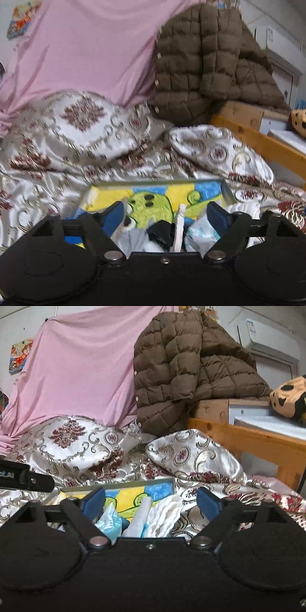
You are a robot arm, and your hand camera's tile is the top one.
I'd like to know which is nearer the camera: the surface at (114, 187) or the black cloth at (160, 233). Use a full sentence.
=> The nearer to the camera, of the surface at (114, 187) and the black cloth at (160, 233), is the black cloth at (160, 233).
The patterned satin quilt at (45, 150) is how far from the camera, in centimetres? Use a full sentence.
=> The distance between the lens and the patterned satin quilt at (45, 150) is 50.0 centimetres.
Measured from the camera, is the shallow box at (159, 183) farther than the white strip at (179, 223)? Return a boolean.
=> True
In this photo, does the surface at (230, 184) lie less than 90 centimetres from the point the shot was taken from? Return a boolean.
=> True
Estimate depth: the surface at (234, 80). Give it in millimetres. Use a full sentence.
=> In this image, the depth of the surface at (234, 80) is roughly 683 millimetres.
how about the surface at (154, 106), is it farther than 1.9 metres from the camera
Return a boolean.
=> False
